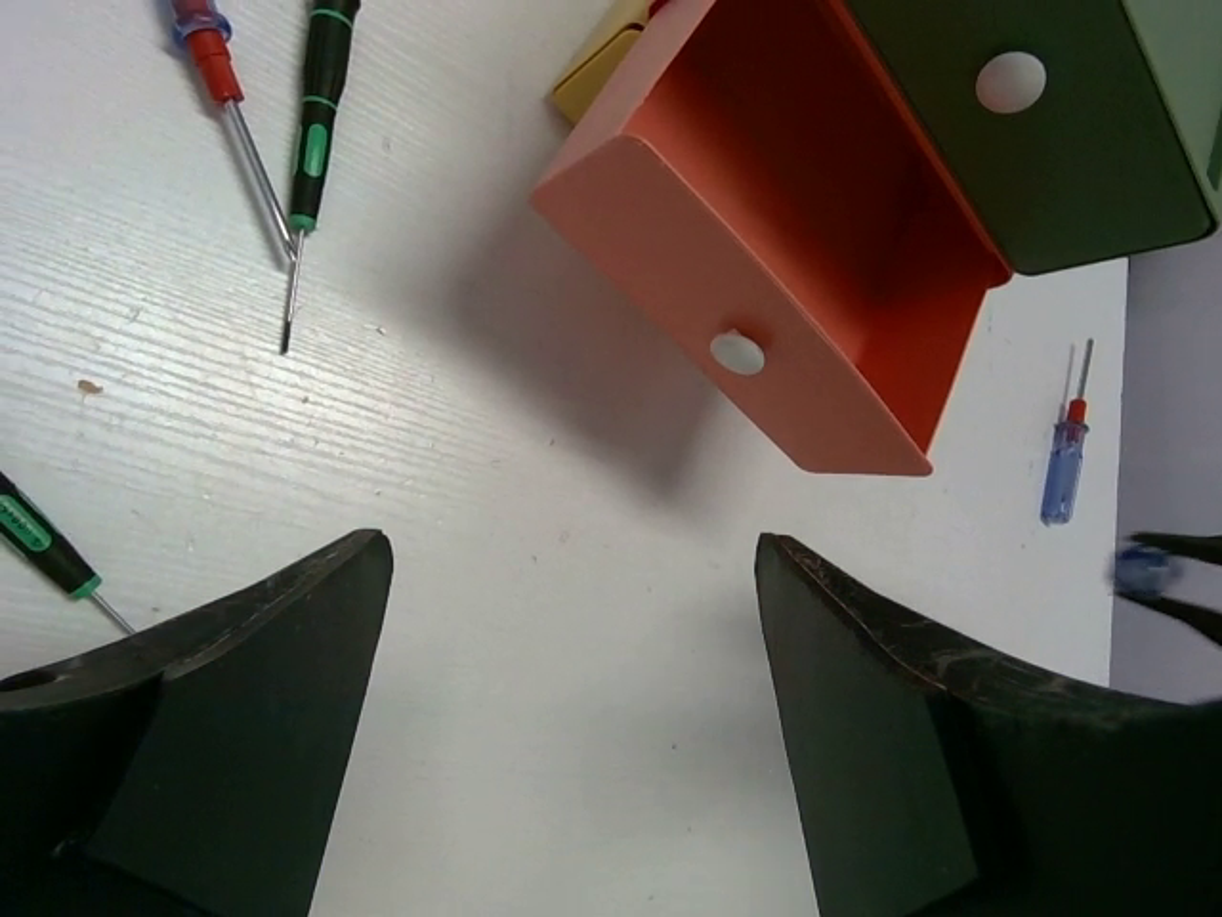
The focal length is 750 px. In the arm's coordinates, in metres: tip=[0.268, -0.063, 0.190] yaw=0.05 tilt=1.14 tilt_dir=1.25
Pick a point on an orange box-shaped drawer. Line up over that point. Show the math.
Orange box-shaped drawer: pixel (749, 176)
Going straight down, the gripper lands at: (303, 553)
Gap right in the image ≈ 0.161 m
Gap up in the image ≈ 0.168 m
Image right, in the arm's axes = (cos(yaw), sin(yaw)) = (cos(0.05), sin(0.05)) = (0.999, 0.050)
Image up, in the arm's axes = (-sin(yaw), cos(yaw)) = (-0.050, 0.999)
Move = gap right × image right + gap up × image up = 0.161 × (0.999, 0.050) + 0.168 × (-0.050, 0.999) = (0.152, 0.176) m
Goal = tip + move = (0.268, -0.063) + (0.152, 0.176) = (0.420, 0.113) m
Distance to move = √(0.152² + 0.176²) = 0.233 m
Lined up already (within 0.02 m)? 0.233 ≥ 0.02, so no
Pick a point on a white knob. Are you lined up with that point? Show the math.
White knob: pixel (1012, 81)
Going straight down, the gripper lands at: (303, 553)
Gap right in the image ≈ 0.168 m
Gap up in the image ≈ 0.159 m
Image right, in the arm's axes = (cos(yaw), sin(yaw)) = (cos(0.05), sin(0.05)) = (0.999, 0.050)
Image up, in the arm's axes = (-sin(yaw), cos(yaw)) = (-0.050, 0.999)
Move = gap right × image right + gap up × image up = 0.168 × (0.999, 0.050) + 0.159 × (-0.050, 0.999) = (0.160, 0.167) m
Goal = tip + move = (0.268, -0.063) + (0.160, 0.167) = (0.428, 0.104) m
Distance to move = √(0.160² + 0.167²) = 0.231 m
Lined up (within 0.02 m)? 0.231 ≥ 0.02, so no
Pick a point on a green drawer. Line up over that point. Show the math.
Green drawer: pixel (1100, 172)
Going straight down, the gripper lands at: (303, 553)
Gap right in the image ≈ 0.215 m
Gap up in the image ≈ 0.137 m
Image right, in the arm's axes = (cos(yaw), sin(yaw)) = (cos(0.05), sin(0.05)) = (0.999, 0.050)
Image up, in the arm's axes = (-sin(yaw), cos(yaw)) = (-0.050, 0.999)
Move = gap right × image right + gap up × image up = 0.215 × (0.999, 0.050) + 0.137 × (-0.050, 0.999) = (0.208, 0.148) m
Goal = tip + move = (0.268, -0.063) + (0.208, 0.148) = (0.476, 0.085) m
Distance to move = √(0.208² + 0.148²) = 0.255 m
Lined up already (within 0.02 m)? 0.255 ≥ 0.02, so no
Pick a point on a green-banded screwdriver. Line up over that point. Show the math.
Green-banded screwdriver: pixel (325, 39)
Going straight down, the gripper lands at: (303, 553)
Gap right in the image ≈ -0.008 m (measured in the arm's xy plane; from this camera angle, the point appears right of the landing spot)
Gap up in the image ≈ 0.200 m
Image right, in the arm's axes = (cos(yaw), sin(yaw)) = (cos(0.05), sin(0.05)) = (0.999, 0.050)
Image up, in the arm's axes = (-sin(yaw), cos(yaw)) = (-0.050, 0.999)
Move = gap right × image right + gap up × image up = -0.008 × (0.999, 0.050) + 0.200 × (-0.050, 0.999) = (-0.018, 0.199) m
Goal = tip + move = (0.268, -0.063) + (-0.018, 0.199) = (0.250, 0.136) m
Distance to move = √((-0.018)² + 0.199²) = 0.200 m
Lined up already (within 0.02 m)? 0.200 ≥ 0.02, so no
